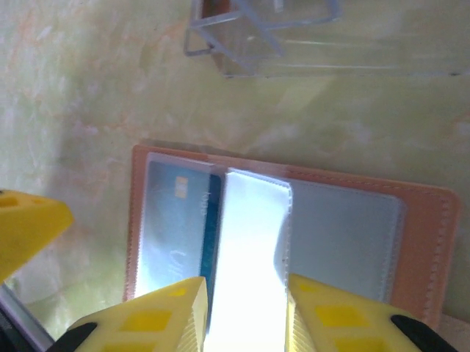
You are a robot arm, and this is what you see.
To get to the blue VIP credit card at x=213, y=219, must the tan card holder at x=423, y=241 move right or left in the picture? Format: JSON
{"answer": "left"}
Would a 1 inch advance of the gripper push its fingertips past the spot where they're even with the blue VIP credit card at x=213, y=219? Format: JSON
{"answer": false}
